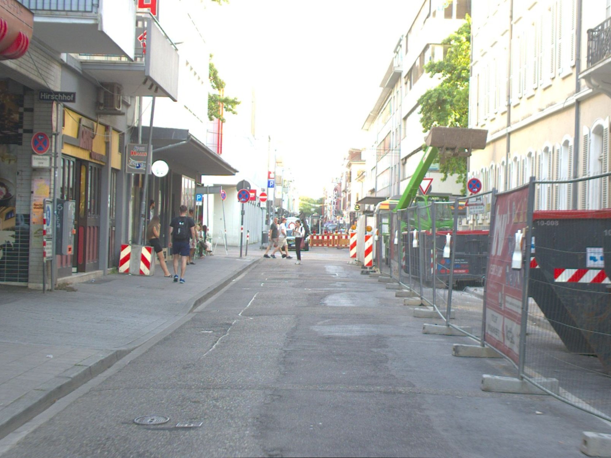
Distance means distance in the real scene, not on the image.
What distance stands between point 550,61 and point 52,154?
19.6 metres

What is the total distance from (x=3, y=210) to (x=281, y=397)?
14721 mm

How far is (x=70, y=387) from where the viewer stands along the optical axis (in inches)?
461

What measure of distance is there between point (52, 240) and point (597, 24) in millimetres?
15904

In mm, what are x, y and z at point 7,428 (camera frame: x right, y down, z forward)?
(-2161, 1437, 9517)

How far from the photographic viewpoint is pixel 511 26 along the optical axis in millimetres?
48207

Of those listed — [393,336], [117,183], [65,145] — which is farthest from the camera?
[117,183]

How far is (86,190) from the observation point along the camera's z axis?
27.9 metres

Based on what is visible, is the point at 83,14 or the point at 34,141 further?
the point at 34,141

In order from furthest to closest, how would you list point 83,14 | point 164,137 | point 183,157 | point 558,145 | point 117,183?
point 183,157, point 558,145, point 164,137, point 117,183, point 83,14

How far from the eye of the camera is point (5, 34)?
59.3ft

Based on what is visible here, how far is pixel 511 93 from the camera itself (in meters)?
48.0

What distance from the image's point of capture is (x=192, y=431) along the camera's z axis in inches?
385

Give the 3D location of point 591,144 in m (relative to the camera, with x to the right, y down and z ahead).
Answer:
(7.24, -2.13, 33.05)

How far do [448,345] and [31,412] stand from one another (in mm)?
8672

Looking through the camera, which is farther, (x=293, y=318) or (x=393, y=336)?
(x=293, y=318)

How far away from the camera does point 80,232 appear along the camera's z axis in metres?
24.9

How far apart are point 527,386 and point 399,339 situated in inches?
249

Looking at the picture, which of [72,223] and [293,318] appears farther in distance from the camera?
[72,223]

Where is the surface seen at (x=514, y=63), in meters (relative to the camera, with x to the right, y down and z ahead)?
(7.51, -5.90, 46.97)

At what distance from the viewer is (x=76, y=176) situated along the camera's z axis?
88.2 feet

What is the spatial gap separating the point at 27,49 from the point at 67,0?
68.7 inches

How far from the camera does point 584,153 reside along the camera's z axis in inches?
1333
